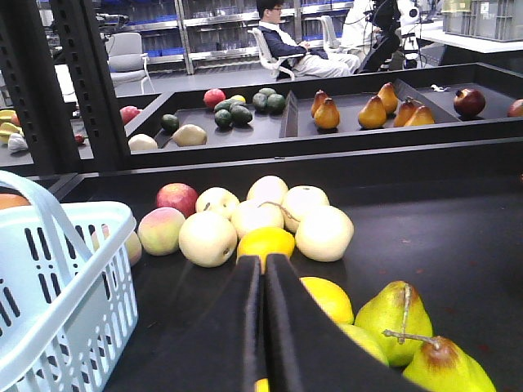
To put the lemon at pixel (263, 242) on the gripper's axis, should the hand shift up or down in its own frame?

down

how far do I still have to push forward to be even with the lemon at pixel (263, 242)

39 centimeters

